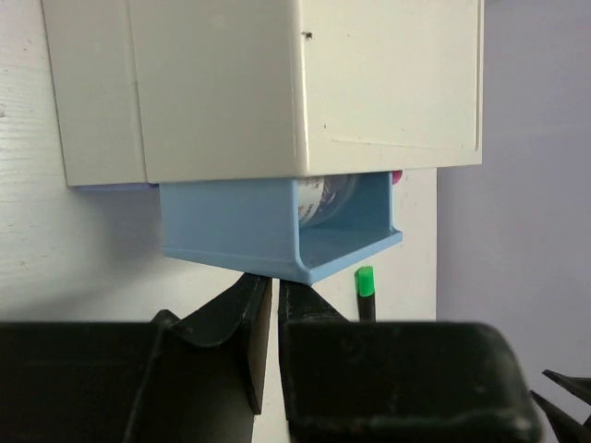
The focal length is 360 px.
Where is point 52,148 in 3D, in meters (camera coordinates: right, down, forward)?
(-0.126, -0.041, 0.191)

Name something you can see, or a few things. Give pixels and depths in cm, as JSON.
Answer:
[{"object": "cabinet", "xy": [269, 83], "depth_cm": 9.9}, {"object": "drawer", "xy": [269, 232], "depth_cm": 11.1}]

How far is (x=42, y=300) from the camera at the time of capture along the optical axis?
0.191 metres

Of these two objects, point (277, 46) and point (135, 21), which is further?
point (135, 21)

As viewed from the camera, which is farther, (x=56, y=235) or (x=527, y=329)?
(x=527, y=329)

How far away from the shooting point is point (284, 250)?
0.356 ft

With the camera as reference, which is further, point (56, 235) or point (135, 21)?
point (56, 235)

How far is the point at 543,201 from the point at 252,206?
2.376ft

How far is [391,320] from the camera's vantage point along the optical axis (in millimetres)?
557

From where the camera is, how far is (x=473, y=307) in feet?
2.449

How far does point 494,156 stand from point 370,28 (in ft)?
2.246

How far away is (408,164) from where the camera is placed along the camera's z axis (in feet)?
0.513

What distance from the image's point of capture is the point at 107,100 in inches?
5.96

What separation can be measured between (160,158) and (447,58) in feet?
0.541

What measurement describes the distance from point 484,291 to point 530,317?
0.296 feet

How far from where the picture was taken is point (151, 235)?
239 mm

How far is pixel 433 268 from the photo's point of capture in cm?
72.1

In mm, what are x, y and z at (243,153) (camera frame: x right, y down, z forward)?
(-13, -21, 108)
